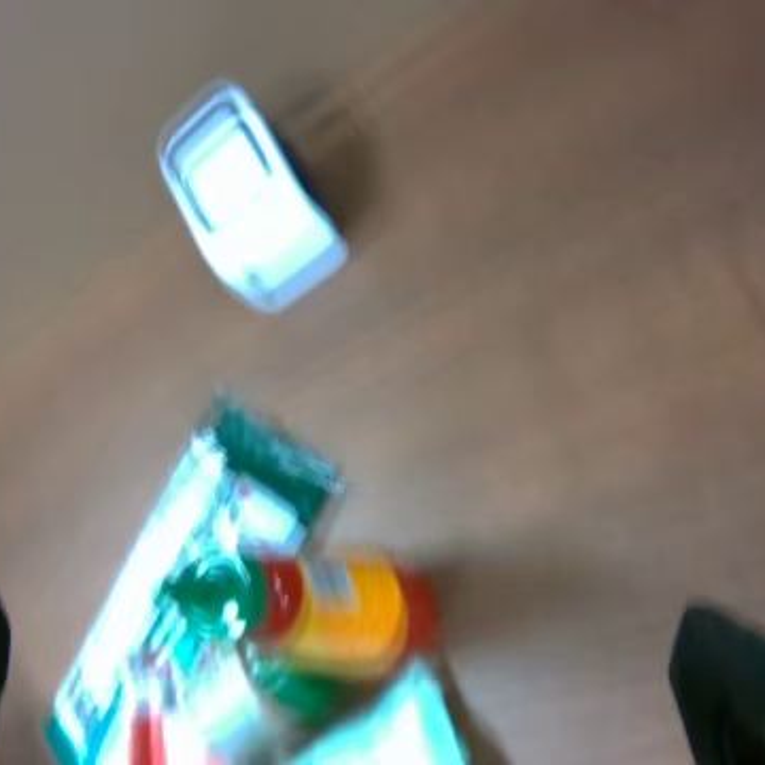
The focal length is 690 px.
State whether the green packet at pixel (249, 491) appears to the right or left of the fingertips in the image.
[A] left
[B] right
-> A
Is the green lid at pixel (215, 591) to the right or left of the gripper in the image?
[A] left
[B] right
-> A
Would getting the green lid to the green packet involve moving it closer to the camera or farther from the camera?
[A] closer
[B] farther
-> B
